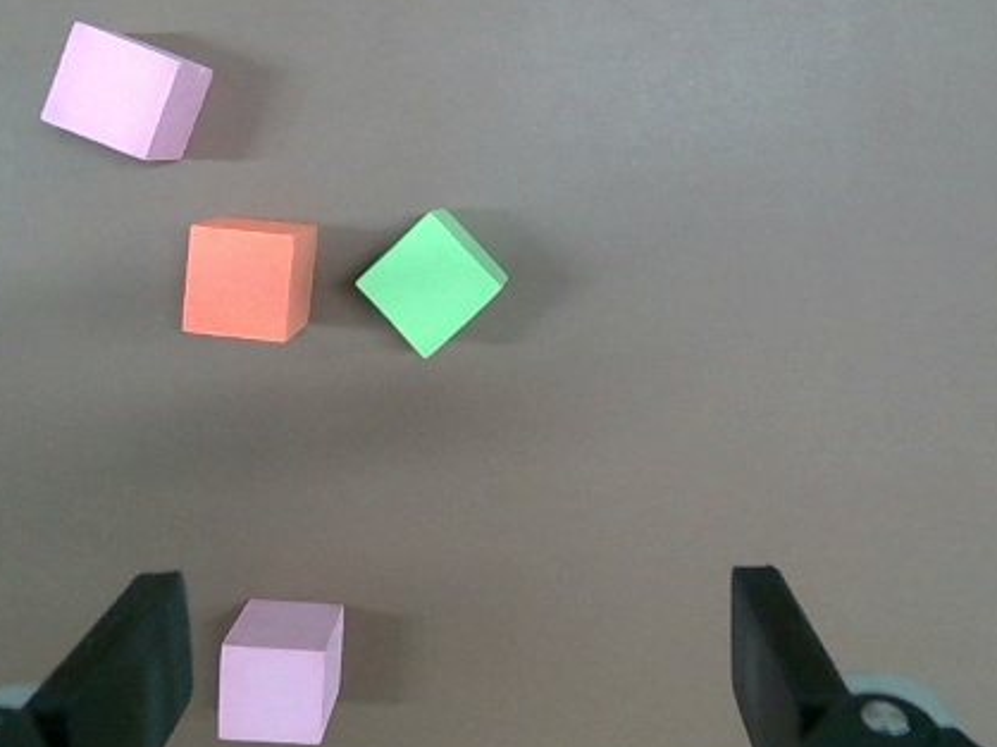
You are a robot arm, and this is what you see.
Would shifting the orange block at pixel (249,275) to the right, in the camera's view, reduce its clearance from the green block at pixel (435,278)?
(A) yes
(B) no
A
Would pulling the green block at pixel (435,278) toward the orange block at pixel (249,275) mean dragging it to the left in the image?
(A) yes
(B) no
A
With y measured upward from the image's bottom edge, is the y of the green block at pixel (435,278) less than the y of the purple block at pixel (127,96)?
(A) yes
(B) no
A
Was the camera aimed too far left to have the purple block at pixel (127,96) centred?
(A) yes
(B) no
B
